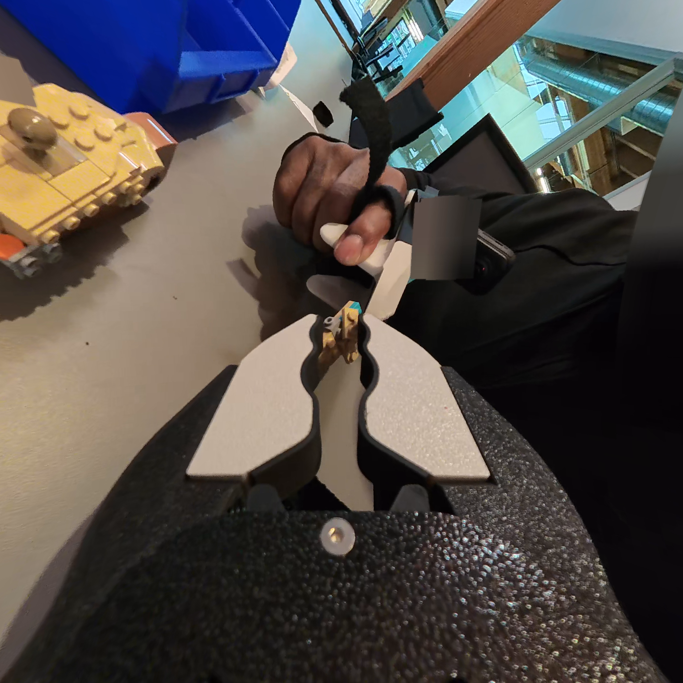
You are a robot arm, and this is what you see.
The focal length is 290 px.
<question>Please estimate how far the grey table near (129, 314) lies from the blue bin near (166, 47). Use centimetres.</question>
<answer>Close to 14.2 cm.</answer>
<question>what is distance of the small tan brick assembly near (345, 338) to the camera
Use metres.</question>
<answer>0.139 m, roughly.</answer>
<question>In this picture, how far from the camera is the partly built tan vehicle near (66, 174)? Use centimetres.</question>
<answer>It's roughly 9.5 cm from the lens.</answer>
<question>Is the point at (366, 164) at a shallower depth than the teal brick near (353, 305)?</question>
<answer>no</answer>
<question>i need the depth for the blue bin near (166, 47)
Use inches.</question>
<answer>5.9 in from the camera.</answer>
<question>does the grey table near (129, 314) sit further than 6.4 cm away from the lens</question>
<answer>yes</answer>
